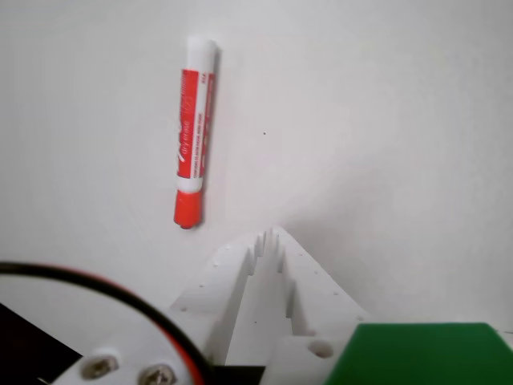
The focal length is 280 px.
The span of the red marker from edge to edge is 1.8 cm.
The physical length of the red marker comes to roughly 13.0 cm.
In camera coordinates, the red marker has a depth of 17.6 cm.
